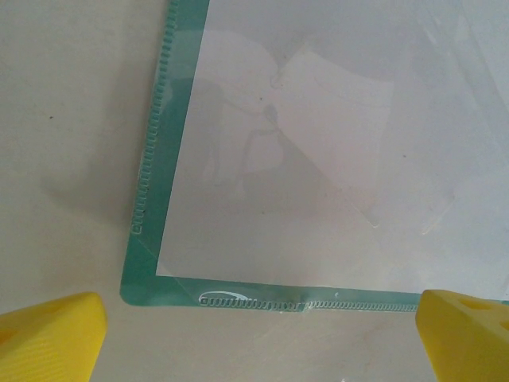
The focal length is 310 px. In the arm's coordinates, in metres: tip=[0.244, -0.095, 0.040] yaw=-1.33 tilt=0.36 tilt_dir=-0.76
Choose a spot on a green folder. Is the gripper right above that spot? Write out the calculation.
Green folder: pixel (324, 159)
Going straight down, the gripper lands at: (238, 266)
Error right in the picture ≈ 0.033 m
Error up in the picture ≈ 0.039 m
Picture right, in the arm's axes = (cos(yaw), sin(yaw)) = (cos(-1.33), sin(-1.33)) = (0.238, -0.971)
Picture up, in the arm's axes = (-sin(yaw), cos(yaw)) = (0.971, 0.238)
Move = error right × picture right + error up × picture up = 0.033 × (0.238, -0.971) + 0.039 × (0.971, 0.238) = (0.046, -0.023) m
Goal = tip + move = (0.244, -0.095) + (0.046, -0.023) = (0.290, -0.118) m
Distance to move = √(0.046² + (-0.023)²) = 0.051 m
Lined up (within 0.02 m)? 0.051 ≥ 0.02, so no
